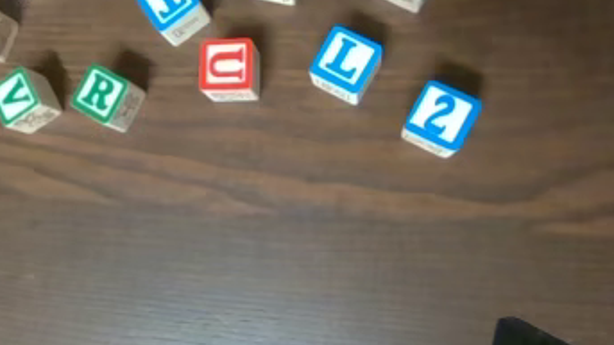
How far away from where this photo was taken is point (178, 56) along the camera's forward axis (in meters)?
0.364

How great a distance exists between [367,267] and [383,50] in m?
0.126

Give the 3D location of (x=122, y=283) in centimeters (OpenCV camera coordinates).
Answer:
(-11.7, 7.0, 35.4)

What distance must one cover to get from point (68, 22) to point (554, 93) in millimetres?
300

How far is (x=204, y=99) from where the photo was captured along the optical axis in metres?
0.360

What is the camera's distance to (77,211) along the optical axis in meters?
0.361

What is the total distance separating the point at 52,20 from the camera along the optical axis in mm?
374

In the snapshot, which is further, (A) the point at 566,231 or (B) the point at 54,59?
(B) the point at 54,59

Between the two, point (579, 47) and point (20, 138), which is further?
point (20, 138)

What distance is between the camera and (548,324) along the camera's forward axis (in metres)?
0.333

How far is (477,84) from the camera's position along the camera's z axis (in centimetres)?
34.8

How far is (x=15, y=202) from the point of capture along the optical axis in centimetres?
36.5

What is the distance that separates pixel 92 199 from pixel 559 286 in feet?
0.900

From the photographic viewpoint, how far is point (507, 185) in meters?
0.341

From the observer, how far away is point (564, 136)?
13.44 inches

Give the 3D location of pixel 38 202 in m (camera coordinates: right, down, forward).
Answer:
(-0.179, 0.020, 0.363)

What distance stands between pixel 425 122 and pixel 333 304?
0.115 meters

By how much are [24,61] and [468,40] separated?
0.933ft

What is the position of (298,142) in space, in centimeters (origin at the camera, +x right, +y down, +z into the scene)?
(-0.7, -1.8, 35.3)

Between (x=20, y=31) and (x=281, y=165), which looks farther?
(x=20, y=31)

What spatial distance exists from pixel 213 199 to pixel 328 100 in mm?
91
